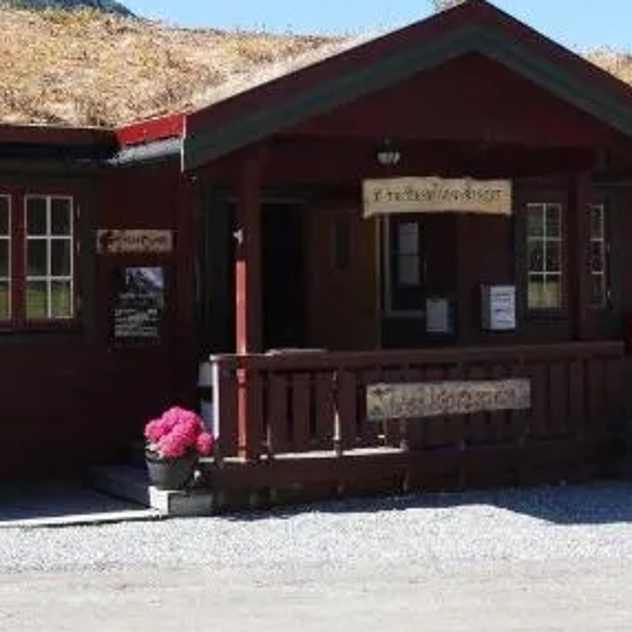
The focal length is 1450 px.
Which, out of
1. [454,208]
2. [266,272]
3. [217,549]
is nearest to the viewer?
[217,549]

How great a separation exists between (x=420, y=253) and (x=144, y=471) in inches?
152

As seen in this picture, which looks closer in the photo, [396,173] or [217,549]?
[217,549]

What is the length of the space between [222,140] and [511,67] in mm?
2544

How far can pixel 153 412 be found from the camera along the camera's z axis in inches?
479

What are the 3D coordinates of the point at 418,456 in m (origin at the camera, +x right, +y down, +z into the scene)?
(0.80, 1.10, 11.56)

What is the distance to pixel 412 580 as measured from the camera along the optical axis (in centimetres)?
872

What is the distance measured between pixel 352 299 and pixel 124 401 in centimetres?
295

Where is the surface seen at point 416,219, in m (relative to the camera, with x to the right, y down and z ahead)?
(0.97, -0.93, 14.06)

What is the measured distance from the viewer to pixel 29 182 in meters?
11.5

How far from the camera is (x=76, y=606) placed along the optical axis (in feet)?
26.0

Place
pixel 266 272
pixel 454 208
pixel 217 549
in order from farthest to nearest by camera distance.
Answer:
pixel 266 272
pixel 454 208
pixel 217 549

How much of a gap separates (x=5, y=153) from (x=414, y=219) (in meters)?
4.55

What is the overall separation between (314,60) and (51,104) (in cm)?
268

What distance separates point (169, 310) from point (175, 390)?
2.19ft

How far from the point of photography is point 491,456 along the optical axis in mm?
11858

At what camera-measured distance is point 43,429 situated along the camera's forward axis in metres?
11.7

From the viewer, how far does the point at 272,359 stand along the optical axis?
10908 millimetres

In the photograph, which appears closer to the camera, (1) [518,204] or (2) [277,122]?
(2) [277,122]

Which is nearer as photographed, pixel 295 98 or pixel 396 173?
pixel 295 98

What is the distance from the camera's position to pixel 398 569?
9043mm

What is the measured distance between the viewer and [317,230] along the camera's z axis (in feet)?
46.3

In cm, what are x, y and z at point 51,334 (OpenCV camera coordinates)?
(-213, 15, 1169)
